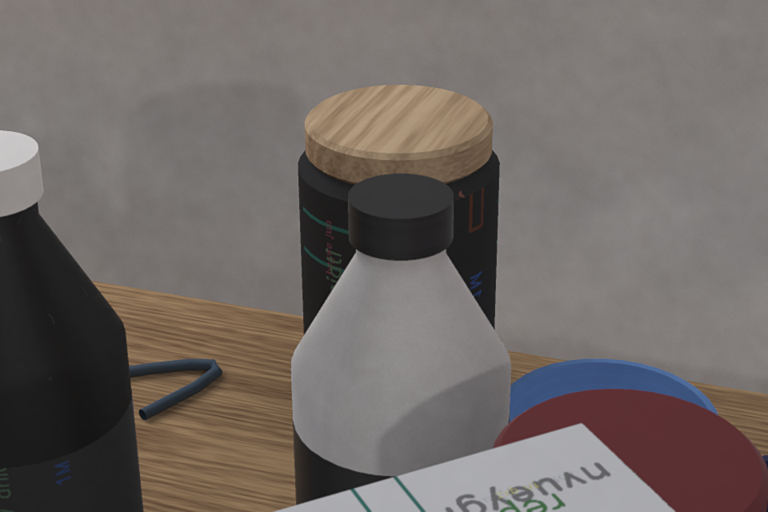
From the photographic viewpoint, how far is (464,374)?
0.437 metres

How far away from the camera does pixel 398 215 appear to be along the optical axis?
0.423 m

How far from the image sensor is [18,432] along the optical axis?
0.421 metres

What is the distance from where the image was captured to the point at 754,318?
2.869 ft

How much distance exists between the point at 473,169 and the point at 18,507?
0.778 feet

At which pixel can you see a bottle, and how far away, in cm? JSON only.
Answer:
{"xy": [395, 350], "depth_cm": 43.1}

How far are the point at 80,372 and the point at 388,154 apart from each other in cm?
18.9

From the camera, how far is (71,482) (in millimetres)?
435

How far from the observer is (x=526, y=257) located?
905 millimetres

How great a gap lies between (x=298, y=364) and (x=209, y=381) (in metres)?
0.236

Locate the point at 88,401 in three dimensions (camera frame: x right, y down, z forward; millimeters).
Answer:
(-83, 41, 429)

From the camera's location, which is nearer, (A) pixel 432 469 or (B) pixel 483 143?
(A) pixel 432 469

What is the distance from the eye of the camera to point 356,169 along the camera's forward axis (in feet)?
1.916

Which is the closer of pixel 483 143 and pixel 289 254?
pixel 483 143

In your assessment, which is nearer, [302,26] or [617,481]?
[617,481]

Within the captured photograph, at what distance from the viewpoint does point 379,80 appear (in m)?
0.885

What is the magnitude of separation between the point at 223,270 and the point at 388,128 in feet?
1.313

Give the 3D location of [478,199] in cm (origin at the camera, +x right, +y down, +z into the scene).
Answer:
(3.7, -2.2, 59.8)
